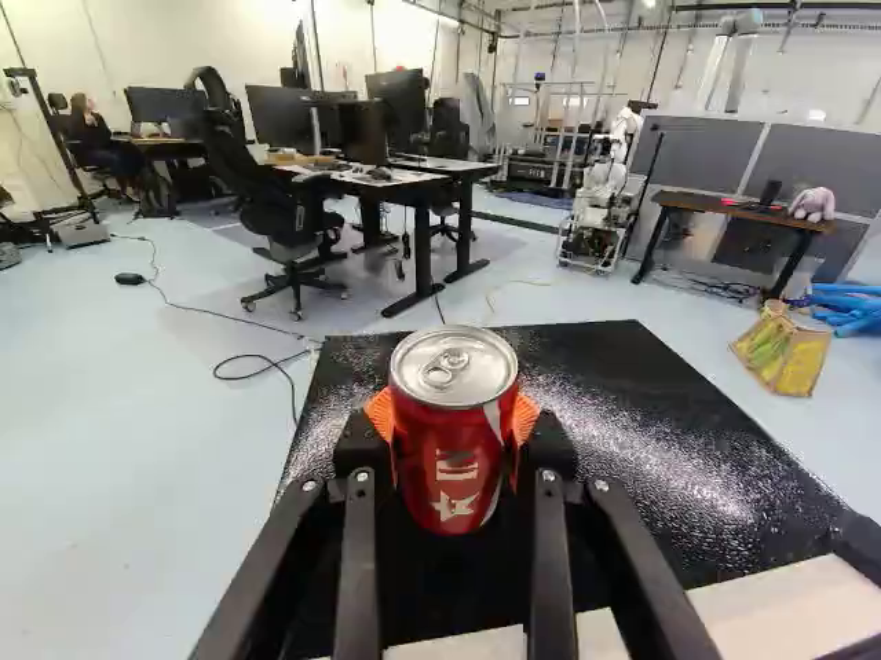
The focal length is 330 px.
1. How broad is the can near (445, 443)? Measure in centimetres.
5.4 cm
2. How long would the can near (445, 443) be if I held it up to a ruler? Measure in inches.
4.8 in
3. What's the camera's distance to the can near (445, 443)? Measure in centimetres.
14.3 cm
